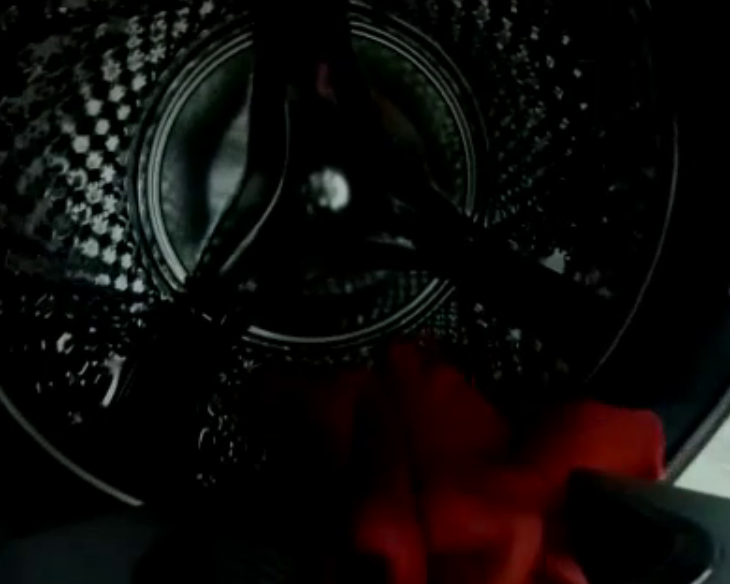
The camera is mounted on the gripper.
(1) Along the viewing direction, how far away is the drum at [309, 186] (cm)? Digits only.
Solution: 42.5
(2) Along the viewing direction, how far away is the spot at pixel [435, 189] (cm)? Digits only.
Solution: 45.2
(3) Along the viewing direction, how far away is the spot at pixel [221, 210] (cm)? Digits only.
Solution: 38.2
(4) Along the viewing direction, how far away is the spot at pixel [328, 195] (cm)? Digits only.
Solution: 44.0
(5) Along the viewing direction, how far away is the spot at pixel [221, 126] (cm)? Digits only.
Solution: 34.3
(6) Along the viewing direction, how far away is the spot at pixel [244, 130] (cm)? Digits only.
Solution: 35.2
